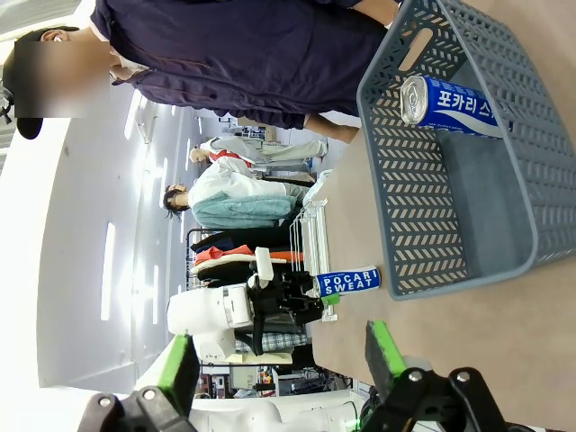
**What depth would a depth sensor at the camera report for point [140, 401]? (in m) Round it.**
The z-distance from the camera to point [140, 401] is 0.08 m.

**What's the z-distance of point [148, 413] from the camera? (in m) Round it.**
The z-distance from the camera to point [148, 413] is 0.08 m.

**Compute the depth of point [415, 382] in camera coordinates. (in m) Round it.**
In camera coordinates, point [415, 382] has a depth of 0.09 m.

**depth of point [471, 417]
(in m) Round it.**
The distance from the camera to point [471, 417] is 0.07 m.

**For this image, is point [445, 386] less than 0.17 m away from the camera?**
yes

